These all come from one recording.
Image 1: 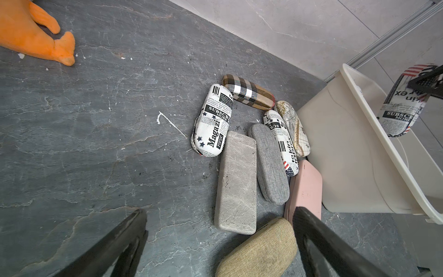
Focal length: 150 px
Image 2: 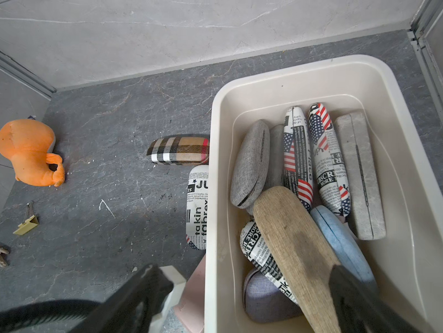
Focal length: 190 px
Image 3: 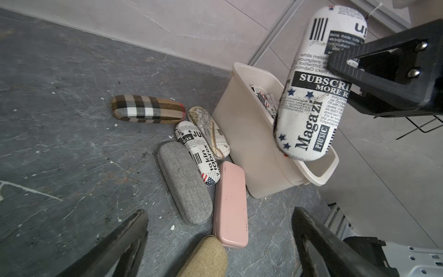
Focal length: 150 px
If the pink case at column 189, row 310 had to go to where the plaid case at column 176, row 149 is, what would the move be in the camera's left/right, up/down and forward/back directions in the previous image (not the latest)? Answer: Left: 6.1 cm / up: 26.4 cm / forward: 10.4 cm.
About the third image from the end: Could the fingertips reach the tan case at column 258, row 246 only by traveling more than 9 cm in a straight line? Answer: Yes.
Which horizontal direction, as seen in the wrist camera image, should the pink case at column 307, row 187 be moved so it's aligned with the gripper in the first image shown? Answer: Left.
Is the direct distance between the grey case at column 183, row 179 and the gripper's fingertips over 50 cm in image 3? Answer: No.
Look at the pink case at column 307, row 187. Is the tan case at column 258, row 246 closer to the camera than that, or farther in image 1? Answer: Closer.
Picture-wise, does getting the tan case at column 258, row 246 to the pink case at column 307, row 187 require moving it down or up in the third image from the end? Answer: Up.
